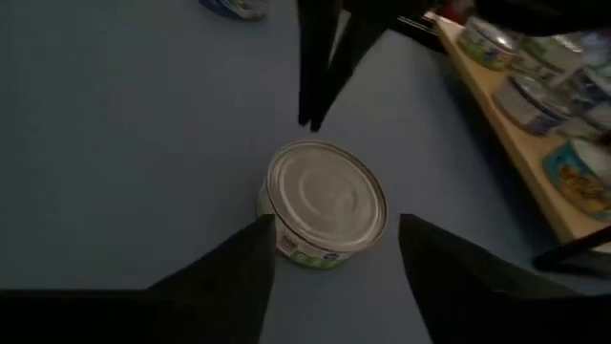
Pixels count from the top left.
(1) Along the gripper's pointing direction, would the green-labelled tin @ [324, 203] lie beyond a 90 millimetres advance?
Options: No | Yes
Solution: No
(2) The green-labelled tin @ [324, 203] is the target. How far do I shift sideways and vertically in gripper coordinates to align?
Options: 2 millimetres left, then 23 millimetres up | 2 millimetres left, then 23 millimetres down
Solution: 2 millimetres left, then 23 millimetres down
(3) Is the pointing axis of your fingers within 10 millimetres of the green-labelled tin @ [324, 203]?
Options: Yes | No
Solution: No
